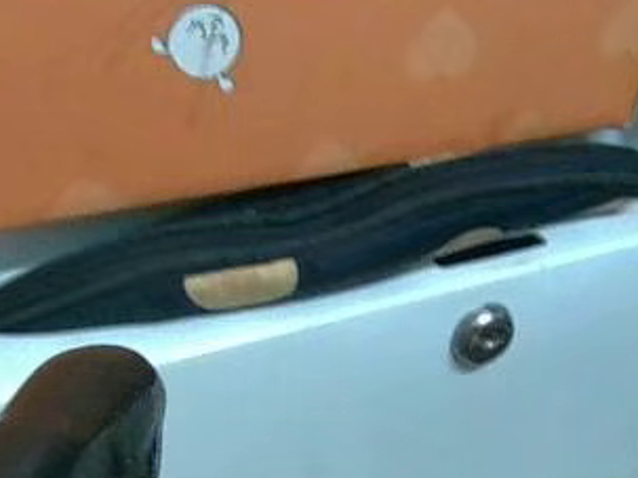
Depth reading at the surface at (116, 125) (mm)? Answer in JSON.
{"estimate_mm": 206}
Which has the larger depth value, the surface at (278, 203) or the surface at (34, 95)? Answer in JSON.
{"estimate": "surface at (278, 203)"}
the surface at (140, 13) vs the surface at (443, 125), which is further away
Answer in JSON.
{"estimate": "surface at (443, 125)"}
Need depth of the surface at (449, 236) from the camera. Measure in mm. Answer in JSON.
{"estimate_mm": 240}
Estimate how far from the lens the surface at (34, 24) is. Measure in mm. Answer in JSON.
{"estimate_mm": 189}
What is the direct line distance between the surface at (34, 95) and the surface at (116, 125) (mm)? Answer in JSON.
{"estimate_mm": 19}
